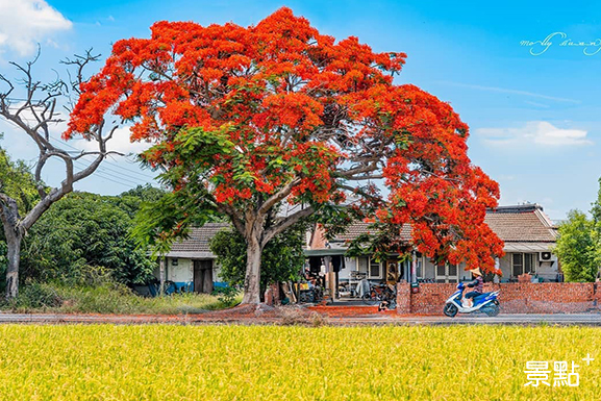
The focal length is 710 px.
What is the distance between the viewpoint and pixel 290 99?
2029 centimetres

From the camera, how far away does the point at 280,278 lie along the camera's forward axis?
26732 mm

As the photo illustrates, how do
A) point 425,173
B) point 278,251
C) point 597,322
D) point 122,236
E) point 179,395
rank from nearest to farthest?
point 179,395, point 597,322, point 425,173, point 278,251, point 122,236

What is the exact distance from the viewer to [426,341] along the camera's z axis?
10871 millimetres

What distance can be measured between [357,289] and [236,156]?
1433 cm

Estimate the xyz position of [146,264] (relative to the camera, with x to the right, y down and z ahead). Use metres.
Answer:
(-7.41, 3.06, 34.09)

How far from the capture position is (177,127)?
20.9 metres

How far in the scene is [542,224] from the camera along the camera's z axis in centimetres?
4222

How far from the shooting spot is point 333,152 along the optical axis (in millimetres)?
20618

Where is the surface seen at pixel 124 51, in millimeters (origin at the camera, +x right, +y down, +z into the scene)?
(-5814, -4920, 23386)

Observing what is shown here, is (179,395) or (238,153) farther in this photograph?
(238,153)

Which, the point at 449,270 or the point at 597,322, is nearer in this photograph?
the point at 597,322

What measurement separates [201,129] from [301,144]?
297 centimetres

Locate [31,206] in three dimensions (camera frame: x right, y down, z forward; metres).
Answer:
(-11.39, 0.26, 30.04)

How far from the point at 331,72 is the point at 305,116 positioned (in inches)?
87.9

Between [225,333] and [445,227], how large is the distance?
12.4m

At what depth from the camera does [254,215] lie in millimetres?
24115

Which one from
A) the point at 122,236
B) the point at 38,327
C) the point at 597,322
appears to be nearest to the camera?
the point at 38,327

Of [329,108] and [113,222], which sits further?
[113,222]

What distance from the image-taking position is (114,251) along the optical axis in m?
32.4

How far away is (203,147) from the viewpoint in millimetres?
19798

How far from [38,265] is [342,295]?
547 inches

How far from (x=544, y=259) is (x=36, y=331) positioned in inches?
1282
